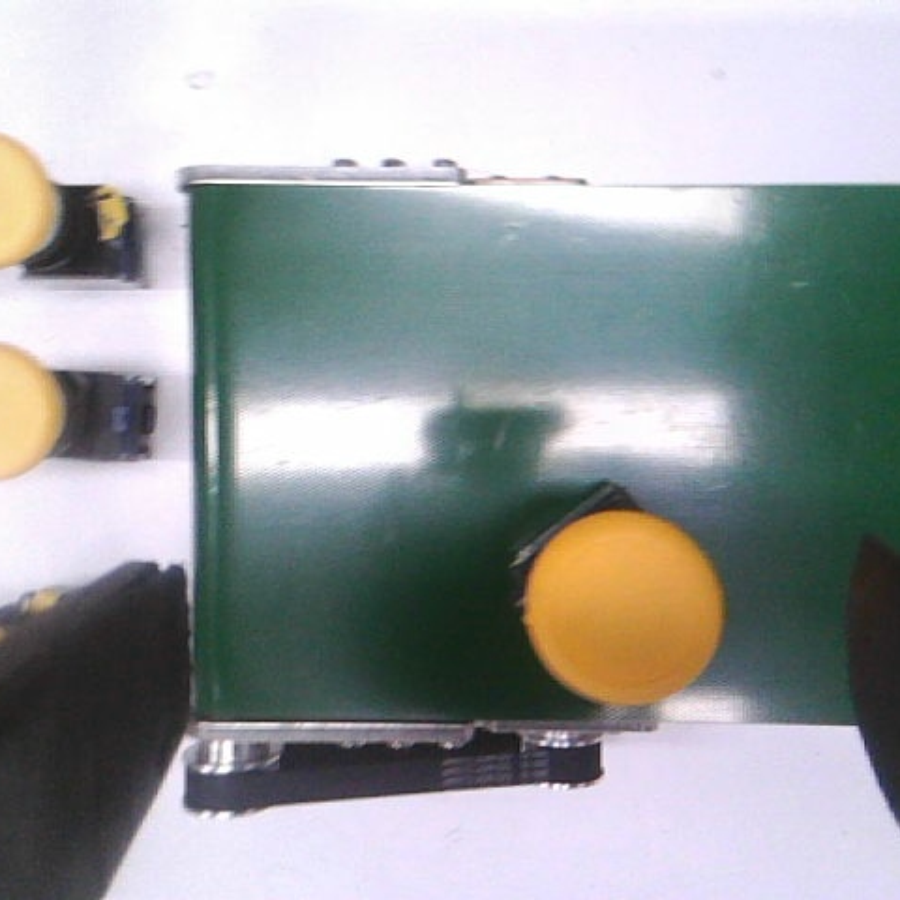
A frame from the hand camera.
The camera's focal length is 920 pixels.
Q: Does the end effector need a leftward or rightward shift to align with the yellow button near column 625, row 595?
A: Right.
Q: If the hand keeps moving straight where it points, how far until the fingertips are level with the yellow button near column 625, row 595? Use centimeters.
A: About 4.8 centimeters.
